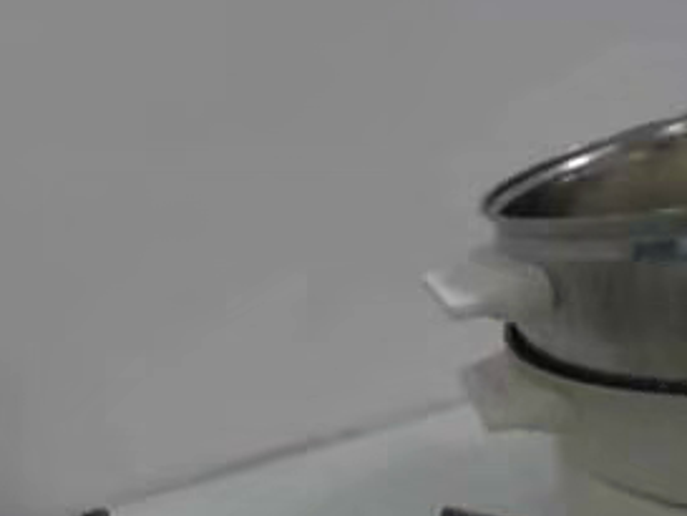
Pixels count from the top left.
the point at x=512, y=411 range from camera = 40.8 centimeters
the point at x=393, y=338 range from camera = 75.9 centimeters
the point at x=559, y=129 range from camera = 74.6 centimeters
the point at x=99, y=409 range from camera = 73.6 centimeters
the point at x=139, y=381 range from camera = 73.7 centimeters
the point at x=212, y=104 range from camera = 70.7 centimeters
